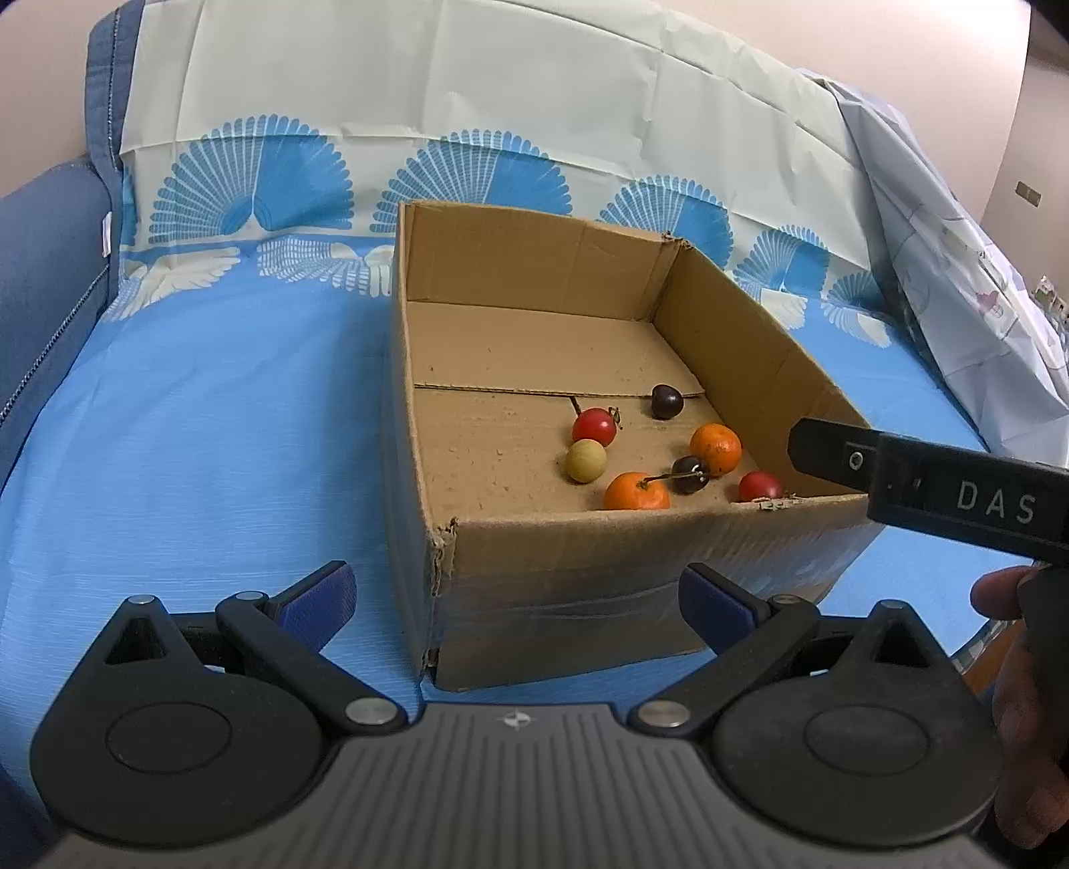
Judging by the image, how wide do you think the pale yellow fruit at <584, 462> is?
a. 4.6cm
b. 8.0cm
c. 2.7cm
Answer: c
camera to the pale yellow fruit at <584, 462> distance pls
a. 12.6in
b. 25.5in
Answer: a
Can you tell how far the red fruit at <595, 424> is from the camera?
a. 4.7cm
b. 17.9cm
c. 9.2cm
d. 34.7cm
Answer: d
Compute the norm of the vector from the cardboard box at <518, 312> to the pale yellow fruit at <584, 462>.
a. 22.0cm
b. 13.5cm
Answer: a
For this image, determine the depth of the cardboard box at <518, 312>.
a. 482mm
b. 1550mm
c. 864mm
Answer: a
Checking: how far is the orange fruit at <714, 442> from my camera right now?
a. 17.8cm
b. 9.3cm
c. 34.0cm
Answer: c
